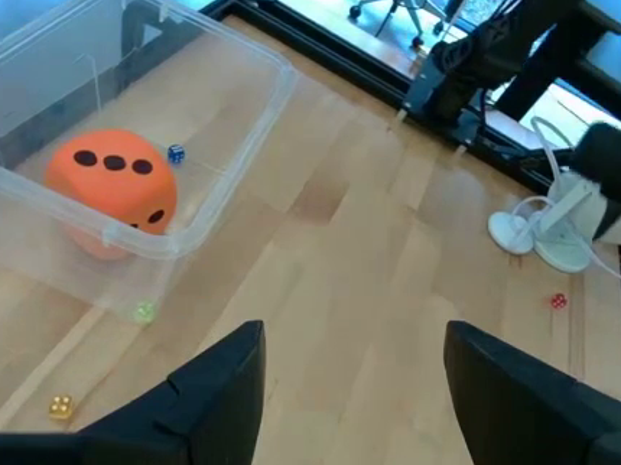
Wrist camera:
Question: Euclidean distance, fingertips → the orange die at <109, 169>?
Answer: 333 mm.

